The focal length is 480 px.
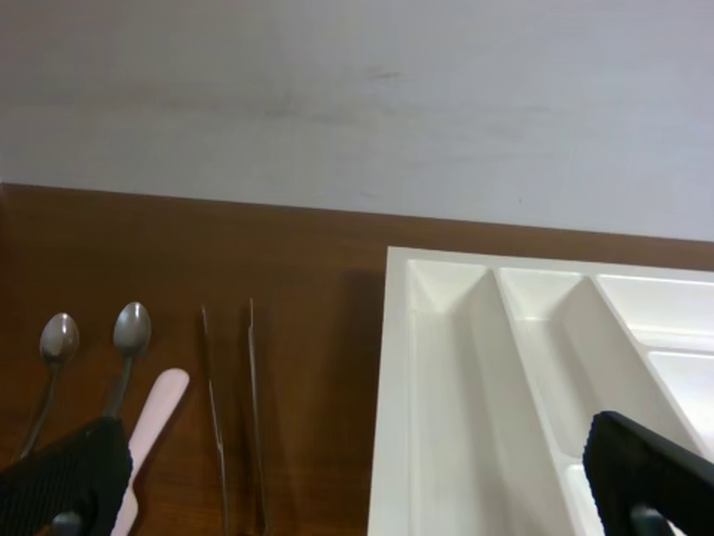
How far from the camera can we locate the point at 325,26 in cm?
52.5

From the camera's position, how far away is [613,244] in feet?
1.88

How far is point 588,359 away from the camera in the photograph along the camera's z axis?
37.2 centimetres

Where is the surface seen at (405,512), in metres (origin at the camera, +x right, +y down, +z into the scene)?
(0.021, 0.105, 0.206)

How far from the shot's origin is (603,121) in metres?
0.54

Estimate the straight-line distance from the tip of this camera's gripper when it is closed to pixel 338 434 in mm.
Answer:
228

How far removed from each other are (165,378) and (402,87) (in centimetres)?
39.7

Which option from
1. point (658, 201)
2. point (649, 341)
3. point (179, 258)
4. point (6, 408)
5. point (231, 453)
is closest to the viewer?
point (231, 453)

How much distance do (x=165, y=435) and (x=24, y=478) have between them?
258 millimetres

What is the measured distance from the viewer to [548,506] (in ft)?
0.78

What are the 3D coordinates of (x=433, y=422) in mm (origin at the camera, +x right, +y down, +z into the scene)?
(52, 104, 324)

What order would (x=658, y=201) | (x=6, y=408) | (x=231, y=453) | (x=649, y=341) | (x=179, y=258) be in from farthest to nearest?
(x=658, y=201) > (x=179, y=258) > (x=649, y=341) > (x=6, y=408) > (x=231, y=453)

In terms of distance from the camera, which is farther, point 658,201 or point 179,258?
point 658,201

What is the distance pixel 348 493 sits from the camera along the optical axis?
0.27 metres

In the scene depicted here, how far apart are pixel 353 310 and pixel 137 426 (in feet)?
0.64

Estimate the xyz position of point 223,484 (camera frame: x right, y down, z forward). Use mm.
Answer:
(-76, 124, 276)

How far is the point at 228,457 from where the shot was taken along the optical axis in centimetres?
29.2

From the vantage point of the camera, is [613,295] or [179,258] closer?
[613,295]

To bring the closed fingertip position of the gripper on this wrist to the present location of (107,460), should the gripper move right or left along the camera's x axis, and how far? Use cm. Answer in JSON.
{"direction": "left", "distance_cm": 4.6}

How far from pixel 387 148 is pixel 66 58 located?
395 mm

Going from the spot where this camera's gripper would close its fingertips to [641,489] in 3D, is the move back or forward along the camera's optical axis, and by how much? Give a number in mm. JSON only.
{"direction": "back", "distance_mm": 18}

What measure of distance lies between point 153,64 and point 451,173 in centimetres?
37.3

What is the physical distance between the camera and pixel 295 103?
0.57 meters

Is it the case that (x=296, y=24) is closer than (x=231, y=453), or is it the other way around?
(x=231, y=453)

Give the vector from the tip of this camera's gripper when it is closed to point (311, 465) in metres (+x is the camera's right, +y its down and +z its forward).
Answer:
(-0.027, 0.085, 0.195)

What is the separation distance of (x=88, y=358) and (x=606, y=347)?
387mm

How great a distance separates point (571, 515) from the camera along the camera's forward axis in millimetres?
216
